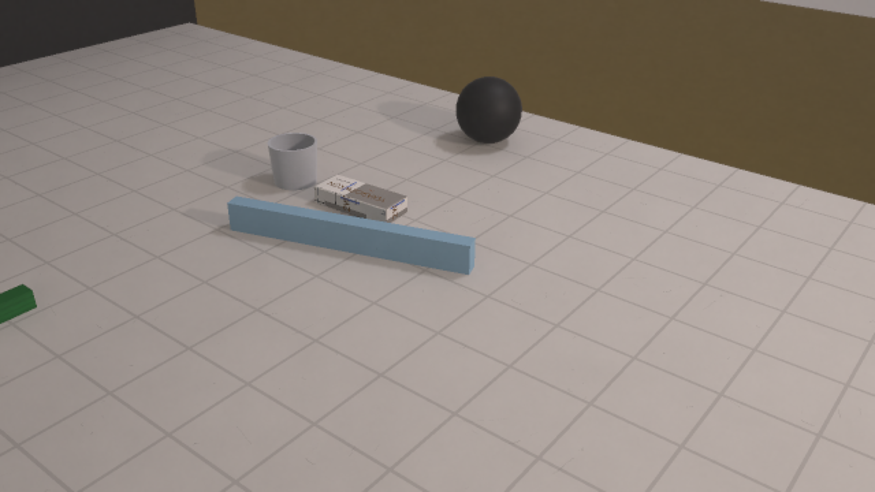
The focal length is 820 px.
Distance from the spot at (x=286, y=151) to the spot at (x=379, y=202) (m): 0.09
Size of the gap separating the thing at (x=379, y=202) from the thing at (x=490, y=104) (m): 0.12
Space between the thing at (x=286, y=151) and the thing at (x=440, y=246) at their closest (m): 0.06
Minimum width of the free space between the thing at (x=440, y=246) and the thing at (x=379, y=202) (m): 0.03
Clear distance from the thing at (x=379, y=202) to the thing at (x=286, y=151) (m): 0.02
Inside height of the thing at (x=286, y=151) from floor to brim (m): 0.03
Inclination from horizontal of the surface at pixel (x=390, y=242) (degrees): 90
